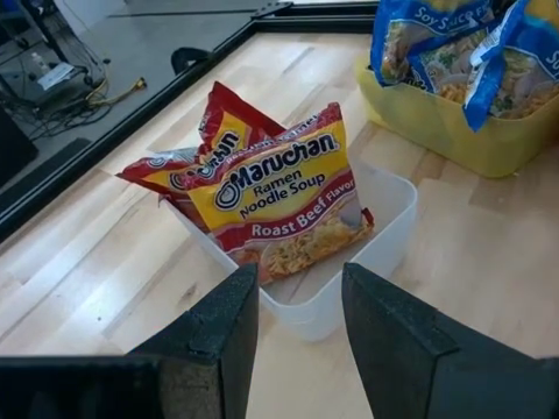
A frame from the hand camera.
Checking: how far is the point at (197, 213) from my camera right now? -> 271 mm.
How far from the camera would you say the point at (529, 265) is? -> 269 mm.
From the camera, how far is the point at (414, 286)? -> 278 mm.
Camera-wise, the point at (235, 162) or the point at (202, 89), which is closer? -> The point at (235, 162).
Between the point at (235, 162) and the point at (197, 213), what's the distance? -> 47 mm.
Which is at less depth: the point at (29, 64) or the point at (295, 194)? -> The point at (295, 194).
